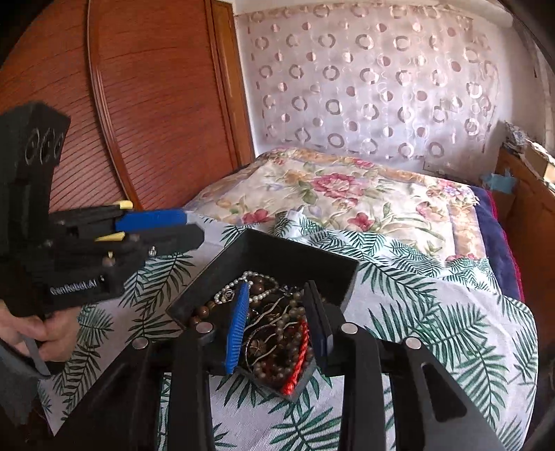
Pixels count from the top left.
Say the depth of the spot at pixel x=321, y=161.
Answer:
1234 mm
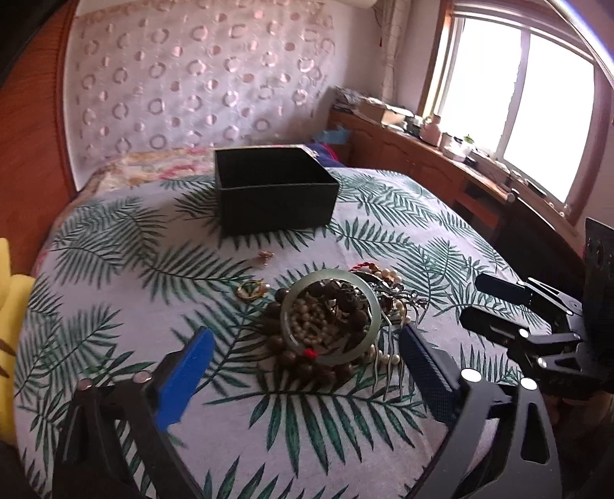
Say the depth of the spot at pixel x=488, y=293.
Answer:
170 mm
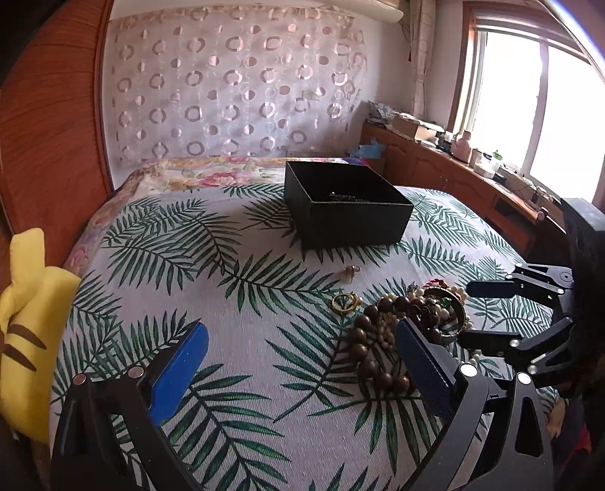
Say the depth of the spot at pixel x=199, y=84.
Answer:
1366 mm
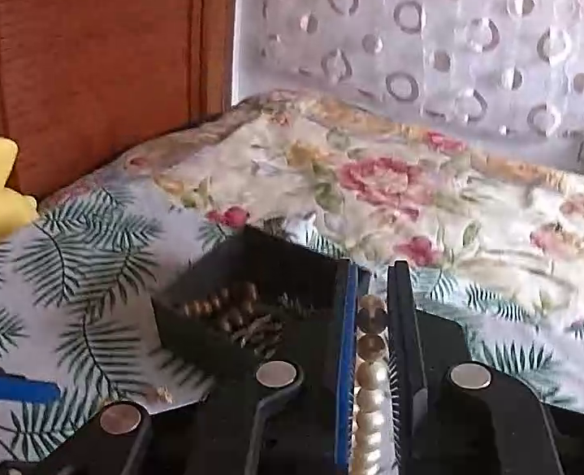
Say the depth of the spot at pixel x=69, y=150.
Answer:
1146 mm
